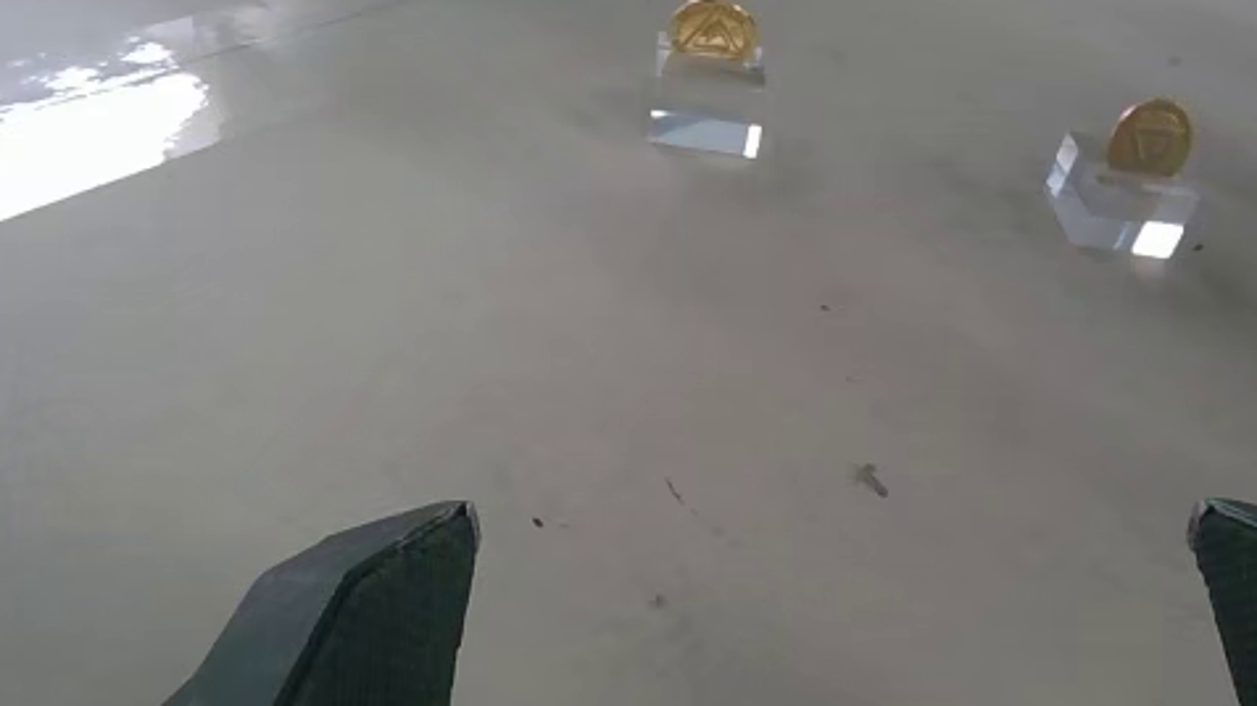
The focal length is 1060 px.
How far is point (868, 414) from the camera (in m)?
0.204
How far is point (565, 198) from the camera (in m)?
0.242
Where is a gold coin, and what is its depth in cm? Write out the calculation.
Location: (1152, 133)
Opposite edges: (1112, 132), (1193, 140)
Size in pixels = √((1193 - 1112)² + (140 - 132)²) = 81 px
Actual size ≈ 2.1 cm
Distance from the camera = focal length × actual size / size in pixels = 1060 × 2.1 / 81 = 27.5 cm
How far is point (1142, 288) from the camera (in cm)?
25.9
